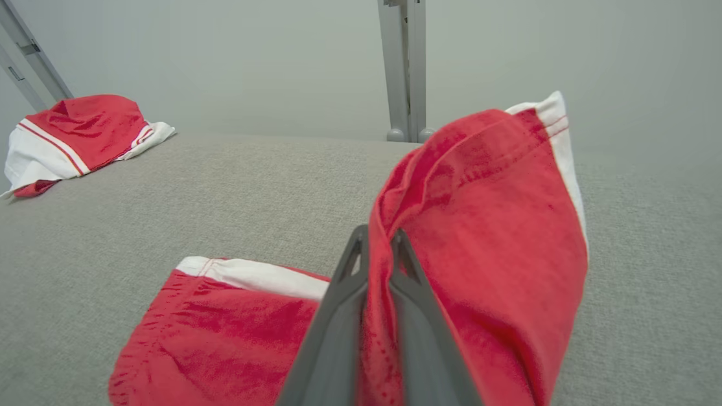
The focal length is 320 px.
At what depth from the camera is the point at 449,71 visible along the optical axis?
58.1 cm

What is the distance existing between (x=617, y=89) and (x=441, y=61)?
0.957 feet

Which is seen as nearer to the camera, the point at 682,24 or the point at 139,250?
the point at 139,250

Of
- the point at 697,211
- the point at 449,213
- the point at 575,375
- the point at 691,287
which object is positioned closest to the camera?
the point at 449,213

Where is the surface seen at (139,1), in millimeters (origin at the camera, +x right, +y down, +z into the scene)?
(-472, -431, 675)

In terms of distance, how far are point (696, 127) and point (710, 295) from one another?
1.671ft

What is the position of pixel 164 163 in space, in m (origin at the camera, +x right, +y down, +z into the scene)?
(-0.254, -0.051, 0.417)

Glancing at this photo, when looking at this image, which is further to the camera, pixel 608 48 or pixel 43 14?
pixel 43 14

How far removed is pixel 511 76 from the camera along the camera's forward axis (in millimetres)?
552

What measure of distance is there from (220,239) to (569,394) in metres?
0.266

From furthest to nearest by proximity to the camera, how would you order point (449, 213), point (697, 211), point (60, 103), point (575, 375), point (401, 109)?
1. point (401, 109)
2. point (60, 103)
3. point (697, 211)
4. point (575, 375)
5. point (449, 213)

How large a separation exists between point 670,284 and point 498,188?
0.159 m

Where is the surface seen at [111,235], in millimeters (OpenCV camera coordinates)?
(-241, 31, 308)

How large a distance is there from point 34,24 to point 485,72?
1.121 m

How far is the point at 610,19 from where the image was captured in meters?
0.458

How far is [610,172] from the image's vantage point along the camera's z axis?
0.941 ft

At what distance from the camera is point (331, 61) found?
636 millimetres

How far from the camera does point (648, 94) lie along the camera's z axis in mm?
499

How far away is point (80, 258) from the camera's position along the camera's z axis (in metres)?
0.292

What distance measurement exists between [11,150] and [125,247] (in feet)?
1.076

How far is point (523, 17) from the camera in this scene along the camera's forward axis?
1.618 feet

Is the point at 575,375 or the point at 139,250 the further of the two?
the point at 139,250

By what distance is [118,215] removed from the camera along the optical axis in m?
0.335
